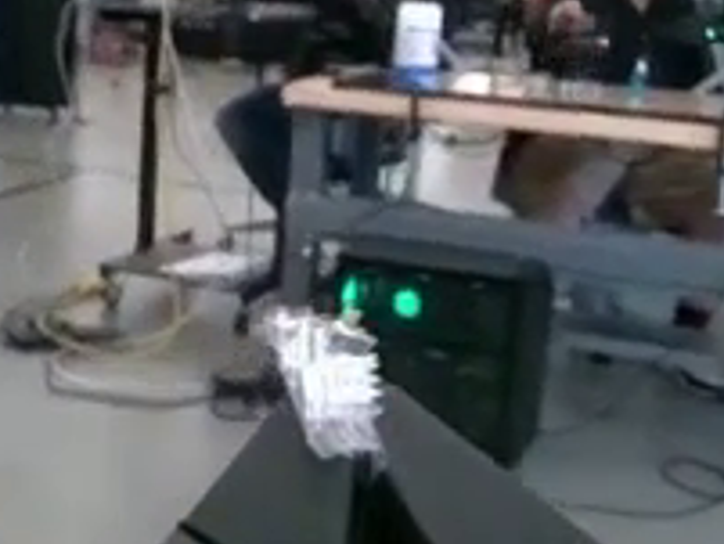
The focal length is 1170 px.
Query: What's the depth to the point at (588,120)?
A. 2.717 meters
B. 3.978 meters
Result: A. 2.717 meters
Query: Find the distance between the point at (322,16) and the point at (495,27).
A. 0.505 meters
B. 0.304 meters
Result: A. 0.505 meters
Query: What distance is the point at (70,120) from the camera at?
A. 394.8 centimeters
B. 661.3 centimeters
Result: B. 661.3 centimeters
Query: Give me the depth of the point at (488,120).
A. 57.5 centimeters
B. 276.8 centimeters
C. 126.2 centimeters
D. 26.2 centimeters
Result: B. 276.8 centimeters
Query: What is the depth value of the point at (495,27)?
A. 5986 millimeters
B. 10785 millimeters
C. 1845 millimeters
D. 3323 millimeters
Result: D. 3323 millimeters
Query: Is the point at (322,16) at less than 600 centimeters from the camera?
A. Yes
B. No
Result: A. Yes
